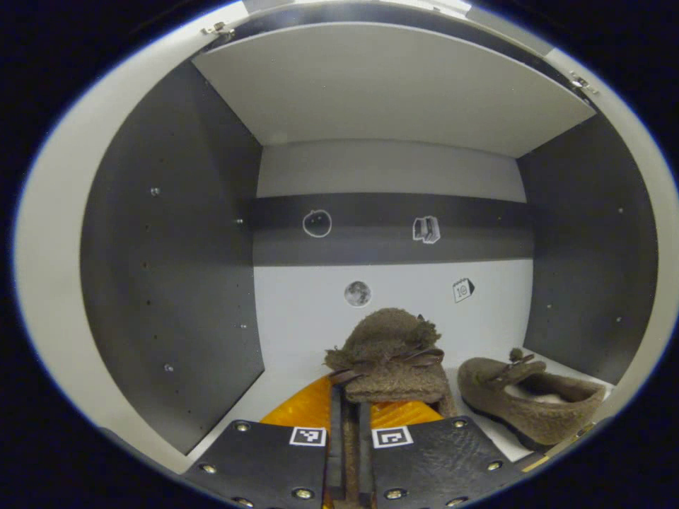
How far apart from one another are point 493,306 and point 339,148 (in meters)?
0.402

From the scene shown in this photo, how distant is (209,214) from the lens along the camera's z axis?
214 millimetres

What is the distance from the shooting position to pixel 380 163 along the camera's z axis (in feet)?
1.086

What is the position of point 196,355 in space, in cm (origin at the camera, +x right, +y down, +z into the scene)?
(-14.2, 11.3, 17.0)

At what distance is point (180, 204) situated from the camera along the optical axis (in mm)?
161

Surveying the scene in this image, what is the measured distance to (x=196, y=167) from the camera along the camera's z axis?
0.176 m

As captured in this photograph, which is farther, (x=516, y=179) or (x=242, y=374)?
(x=516, y=179)

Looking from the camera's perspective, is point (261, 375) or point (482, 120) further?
point (261, 375)

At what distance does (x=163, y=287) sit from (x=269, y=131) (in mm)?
304

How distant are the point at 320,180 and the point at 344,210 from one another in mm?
67

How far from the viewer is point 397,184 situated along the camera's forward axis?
1.082 ft

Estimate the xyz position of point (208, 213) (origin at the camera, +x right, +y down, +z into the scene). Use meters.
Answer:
(-0.141, -0.051, 0.211)

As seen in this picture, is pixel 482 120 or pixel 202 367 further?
pixel 482 120

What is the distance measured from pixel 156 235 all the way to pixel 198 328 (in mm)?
112

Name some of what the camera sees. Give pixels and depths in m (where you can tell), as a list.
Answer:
- shoe cabinet (174, 233): 0.157 m
- brown fuzzy shoe (390, 353)
- white shelf (287, 375): 0.330 m

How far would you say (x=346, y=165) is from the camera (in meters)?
0.332

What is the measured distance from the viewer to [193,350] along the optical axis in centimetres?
16.7

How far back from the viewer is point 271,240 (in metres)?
0.332
